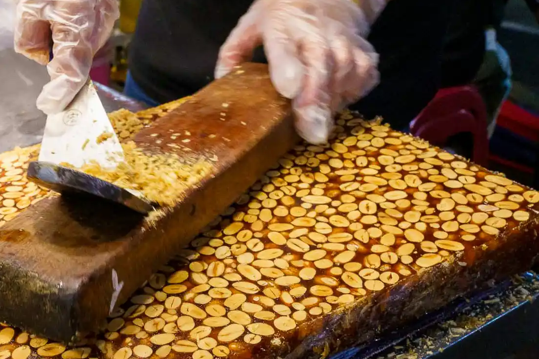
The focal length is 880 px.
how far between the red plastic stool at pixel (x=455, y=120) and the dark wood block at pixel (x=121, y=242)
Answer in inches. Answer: 32 inches.
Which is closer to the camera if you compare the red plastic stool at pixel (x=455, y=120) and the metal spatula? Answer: The metal spatula.
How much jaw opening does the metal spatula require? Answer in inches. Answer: 3 inches.
